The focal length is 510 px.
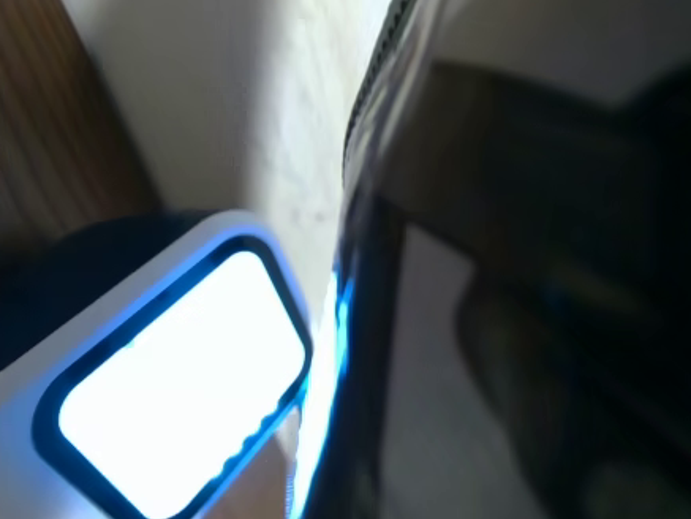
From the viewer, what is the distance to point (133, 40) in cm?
21.1

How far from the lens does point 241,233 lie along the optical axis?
17.1 cm

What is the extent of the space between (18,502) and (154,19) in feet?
0.54

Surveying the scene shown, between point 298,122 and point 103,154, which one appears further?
point 103,154

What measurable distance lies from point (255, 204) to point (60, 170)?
2.98 inches

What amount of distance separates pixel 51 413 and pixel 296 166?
0.411 feet

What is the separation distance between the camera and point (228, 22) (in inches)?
7.53

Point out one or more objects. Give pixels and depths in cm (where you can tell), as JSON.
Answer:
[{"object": "lit scanner", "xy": [169, 385], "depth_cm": 15.6}, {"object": "packet", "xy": [660, 285]}]

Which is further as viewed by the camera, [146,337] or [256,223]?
[256,223]

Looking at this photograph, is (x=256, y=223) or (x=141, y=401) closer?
(x=141, y=401)

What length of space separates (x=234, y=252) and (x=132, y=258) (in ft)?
0.10

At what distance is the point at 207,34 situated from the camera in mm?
197

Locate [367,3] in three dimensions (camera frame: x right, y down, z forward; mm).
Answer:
(8, -85, 170)

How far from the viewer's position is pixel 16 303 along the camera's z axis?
16.7cm

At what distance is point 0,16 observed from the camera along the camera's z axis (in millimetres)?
192

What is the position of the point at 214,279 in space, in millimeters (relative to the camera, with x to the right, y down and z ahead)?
(-40, 6, 162)

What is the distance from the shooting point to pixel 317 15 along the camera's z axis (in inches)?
7.00

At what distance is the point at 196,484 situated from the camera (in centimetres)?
17.1
